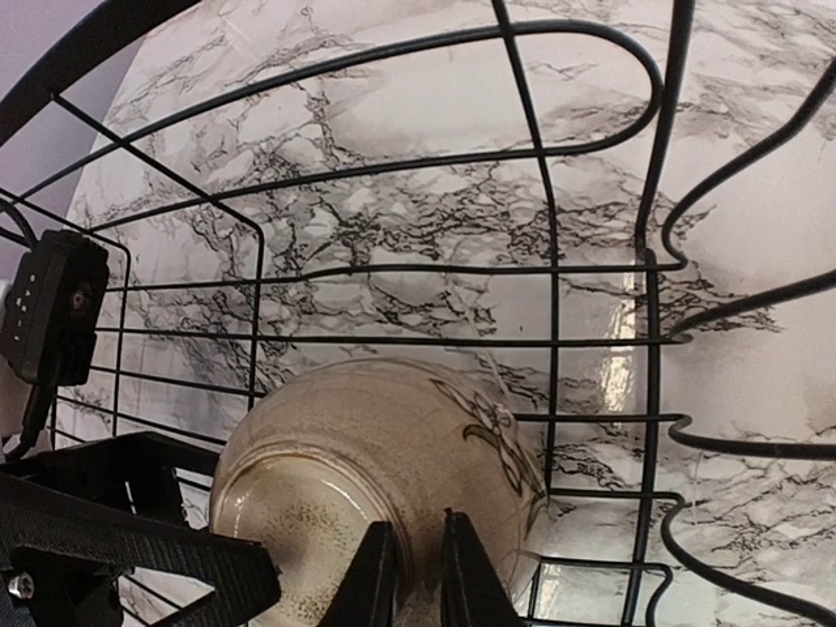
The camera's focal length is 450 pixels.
Relative to the jaws, the side-to-side position of the patterned mug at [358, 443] is 13 mm left.
The depth at the patterned mug is 104 mm.
For alignment with the dish rack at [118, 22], the direction of travel is left.
